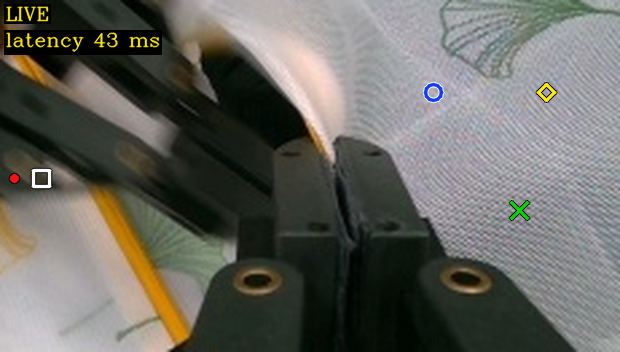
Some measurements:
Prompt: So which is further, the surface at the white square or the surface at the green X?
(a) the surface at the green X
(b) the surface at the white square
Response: a

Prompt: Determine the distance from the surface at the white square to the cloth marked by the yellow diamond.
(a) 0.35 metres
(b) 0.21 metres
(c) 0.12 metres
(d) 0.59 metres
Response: b

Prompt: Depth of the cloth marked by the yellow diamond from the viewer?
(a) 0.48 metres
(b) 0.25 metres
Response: b

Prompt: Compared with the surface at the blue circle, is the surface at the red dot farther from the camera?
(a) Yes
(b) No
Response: b

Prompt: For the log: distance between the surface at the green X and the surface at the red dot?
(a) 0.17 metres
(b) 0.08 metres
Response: a

